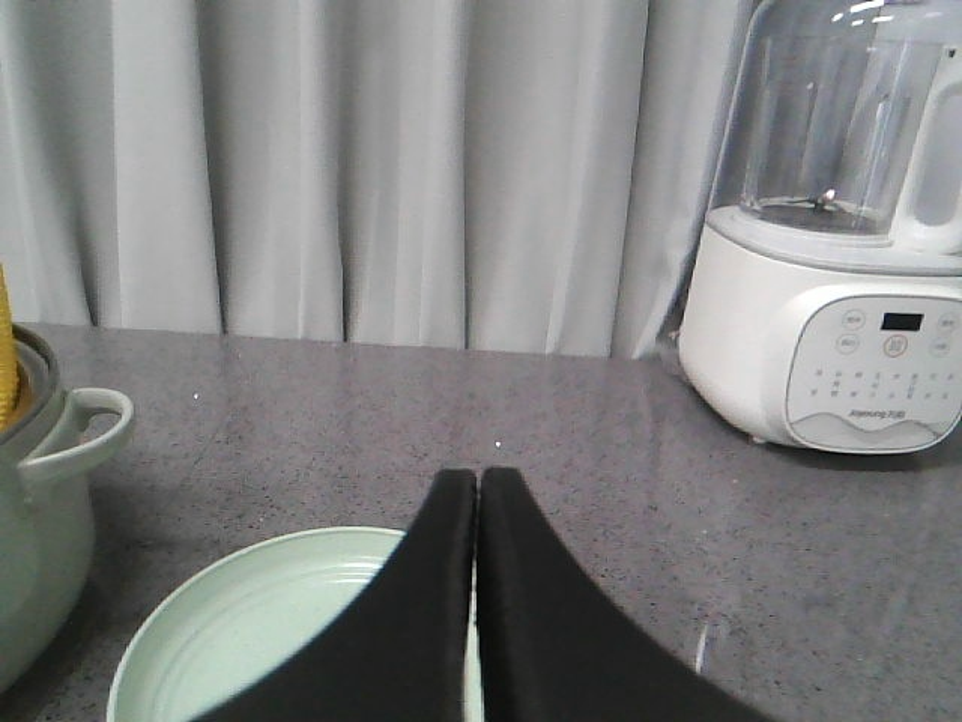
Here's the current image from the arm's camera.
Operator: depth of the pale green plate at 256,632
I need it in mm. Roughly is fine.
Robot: 398 millimeters
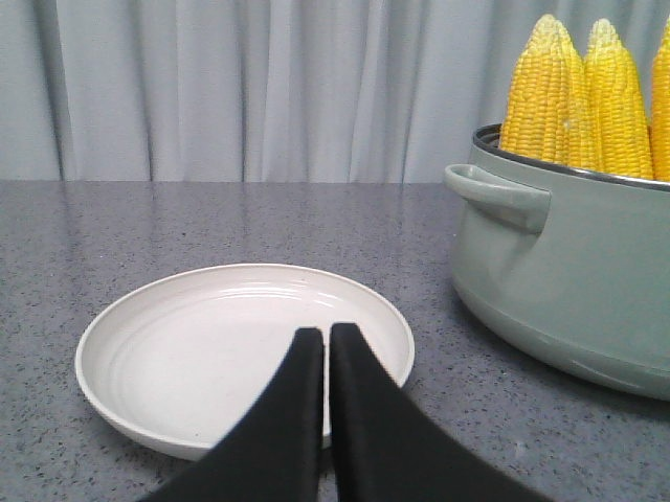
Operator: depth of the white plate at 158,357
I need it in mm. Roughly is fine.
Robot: 325 millimeters
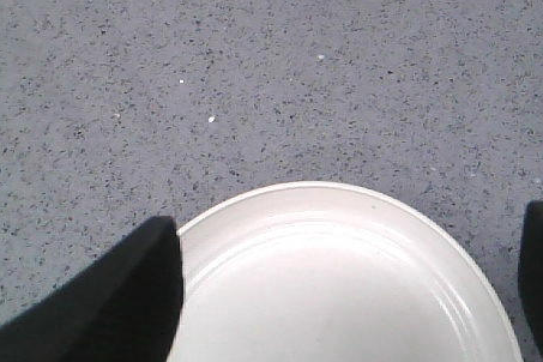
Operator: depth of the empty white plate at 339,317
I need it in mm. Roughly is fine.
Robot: 302 millimeters
